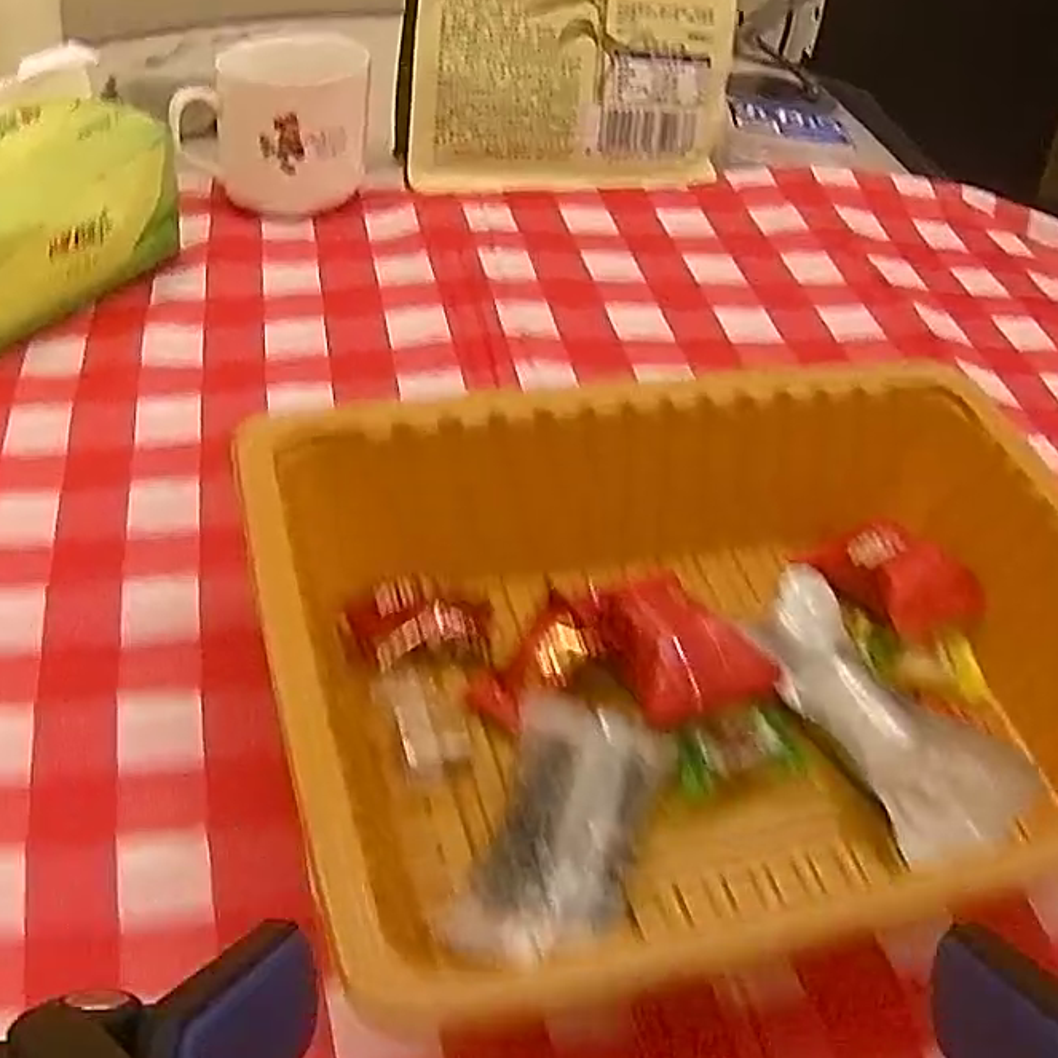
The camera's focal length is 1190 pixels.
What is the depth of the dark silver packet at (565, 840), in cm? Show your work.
Real span ≈ 3.8 cm
Opposite edges: (503, 816), (631, 866)
Span in the image = √((631 − 503)² + (866 − 816)²) = 137 px
Distance from the camera = focal length × real span / span in the image = 1190 × 3.8 / 137 = 33.0 cm
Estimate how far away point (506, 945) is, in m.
0.30
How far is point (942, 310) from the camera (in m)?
0.62
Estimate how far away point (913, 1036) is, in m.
0.32
